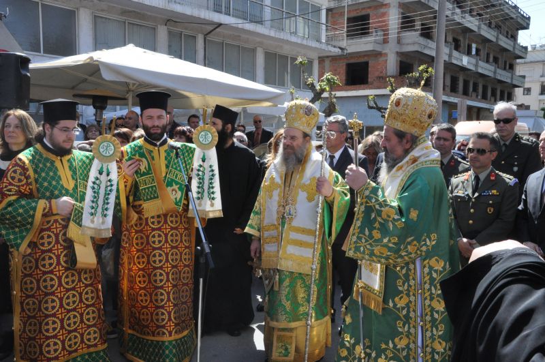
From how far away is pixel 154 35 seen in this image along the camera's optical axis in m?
16.5

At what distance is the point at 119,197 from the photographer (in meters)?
3.71

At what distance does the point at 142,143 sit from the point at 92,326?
1.53 metres

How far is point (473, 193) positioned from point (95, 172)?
322 cm

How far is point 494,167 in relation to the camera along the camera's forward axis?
17.8 feet

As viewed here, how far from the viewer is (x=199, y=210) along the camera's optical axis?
3902 millimetres

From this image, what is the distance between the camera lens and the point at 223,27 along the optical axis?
60.8 feet

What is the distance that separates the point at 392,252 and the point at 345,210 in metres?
1.21

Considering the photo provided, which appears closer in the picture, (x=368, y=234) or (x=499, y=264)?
(x=499, y=264)

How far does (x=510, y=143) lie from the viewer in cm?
542

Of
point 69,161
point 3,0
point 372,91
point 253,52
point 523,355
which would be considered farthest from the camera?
point 372,91

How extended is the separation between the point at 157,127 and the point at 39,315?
5.64ft

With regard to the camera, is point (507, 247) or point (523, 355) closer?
point (523, 355)

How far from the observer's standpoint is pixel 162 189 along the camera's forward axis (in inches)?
152

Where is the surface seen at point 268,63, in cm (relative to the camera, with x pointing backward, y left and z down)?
(-2111, 20, -541)

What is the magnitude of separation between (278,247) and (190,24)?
1533cm

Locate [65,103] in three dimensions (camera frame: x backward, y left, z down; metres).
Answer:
(-3.44, 1.56, -0.58)

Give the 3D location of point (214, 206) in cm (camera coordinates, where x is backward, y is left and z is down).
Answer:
(-394, 50, 22)

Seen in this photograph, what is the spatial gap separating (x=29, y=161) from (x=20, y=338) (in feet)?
4.34

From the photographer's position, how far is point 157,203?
3834mm

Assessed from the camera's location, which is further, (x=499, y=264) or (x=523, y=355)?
(x=499, y=264)

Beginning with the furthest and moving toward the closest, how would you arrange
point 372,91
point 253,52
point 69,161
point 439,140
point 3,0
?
point 372,91 → point 253,52 → point 3,0 → point 439,140 → point 69,161

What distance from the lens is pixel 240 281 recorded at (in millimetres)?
4926
